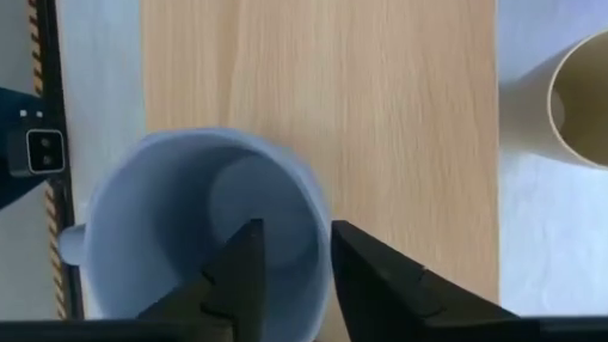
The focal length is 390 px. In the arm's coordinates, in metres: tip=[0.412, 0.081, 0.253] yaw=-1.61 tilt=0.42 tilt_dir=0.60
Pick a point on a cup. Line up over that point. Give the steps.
Cup: pixel (578, 105)
Going straight down, the gripper lands at: (341, 199)
Gap right in the picture ≈ 0.173 m
Gap up in the picture ≈ 0.066 m
Picture right, in the arm's axes = (cos(yaw), sin(yaw)) = (cos(-1.61), sin(-1.61)) = (-0.039, -0.999)
Picture up, in the arm's axes = (-sin(yaw), cos(yaw)) = (0.999, -0.039)
Move = gap right × picture right + gap up × picture up = 0.173 × (-0.039, -0.999) + 0.066 × (0.999, -0.039) = (0.059, -0.175) m
Target = tip + move = (0.412, 0.081) + (0.059, -0.175) = (0.471, -0.094) m
Length of the move = √(0.059² + (-0.175)²) = 0.185 m
Lined up to begin with (within 0.02 m)? 0.185 ≥ 0.02, so no
